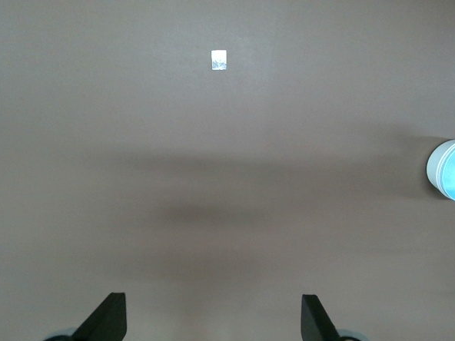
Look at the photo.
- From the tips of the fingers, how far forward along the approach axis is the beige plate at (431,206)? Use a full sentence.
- I can't see the beige plate here.
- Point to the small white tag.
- (218,60)
